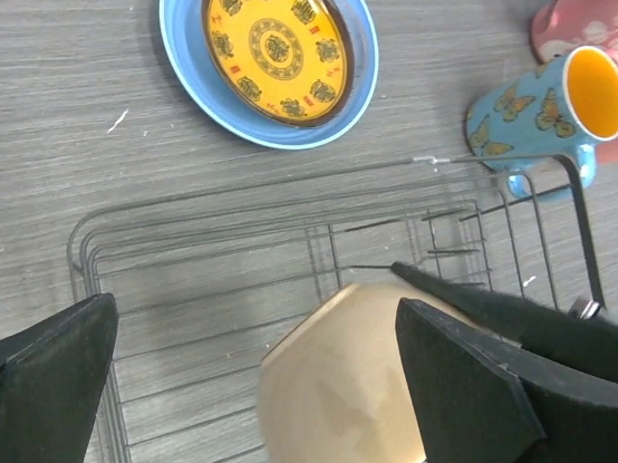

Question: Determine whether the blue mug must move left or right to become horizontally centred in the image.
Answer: left

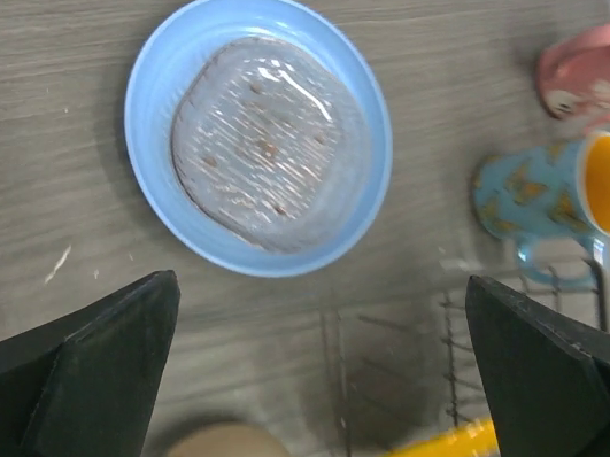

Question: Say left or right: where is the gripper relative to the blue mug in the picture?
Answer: left

